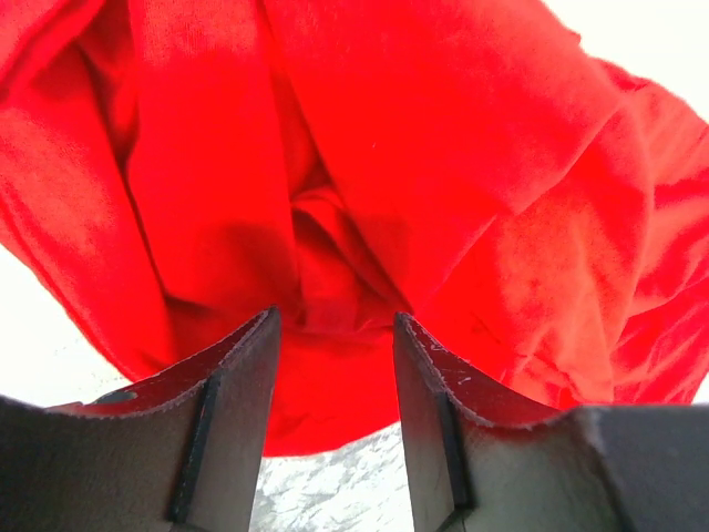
Prompt: Please verify whether the lens is less than 0.1m from the point at x=453, y=442. Yes or no?
Response: yes

Prompt: Check: the point at x=618, y=80 nearer than 0.4m to camera? Yes or no?
Response: yes

Prompt: Please determine whether the point at x=161, y=432 is closer to the camera than the point at x=358, y=381. Yes or no?
Response: yes

